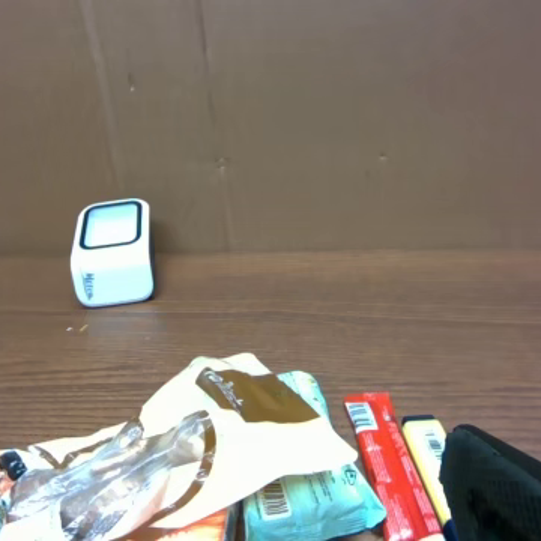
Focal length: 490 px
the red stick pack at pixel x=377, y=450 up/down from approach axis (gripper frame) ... 17 centimetres down.
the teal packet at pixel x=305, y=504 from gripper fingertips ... 20 centimetres.
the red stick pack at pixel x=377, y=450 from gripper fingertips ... 26 centimetres.
